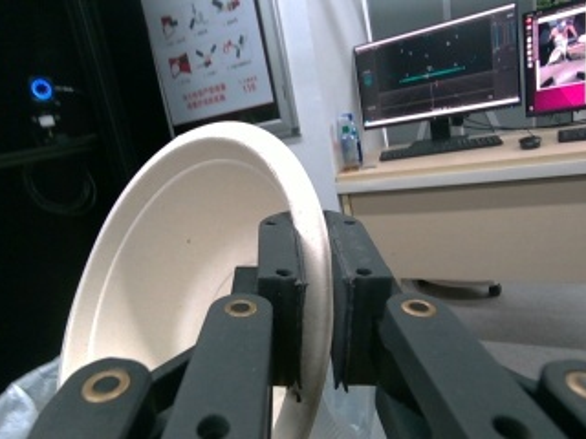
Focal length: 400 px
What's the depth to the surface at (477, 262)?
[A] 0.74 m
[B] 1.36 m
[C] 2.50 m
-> B
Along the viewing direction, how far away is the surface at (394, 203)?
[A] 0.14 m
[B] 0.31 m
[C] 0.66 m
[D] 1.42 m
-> D
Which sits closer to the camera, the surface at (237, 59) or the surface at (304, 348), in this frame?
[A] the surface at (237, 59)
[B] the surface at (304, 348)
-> B
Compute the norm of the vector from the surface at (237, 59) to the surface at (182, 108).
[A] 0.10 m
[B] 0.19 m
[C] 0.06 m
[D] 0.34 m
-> D
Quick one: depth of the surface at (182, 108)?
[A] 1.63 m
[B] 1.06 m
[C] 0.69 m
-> A
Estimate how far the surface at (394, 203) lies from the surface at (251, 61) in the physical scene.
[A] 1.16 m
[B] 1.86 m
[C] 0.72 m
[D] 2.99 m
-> C
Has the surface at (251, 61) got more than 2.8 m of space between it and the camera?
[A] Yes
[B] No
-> B
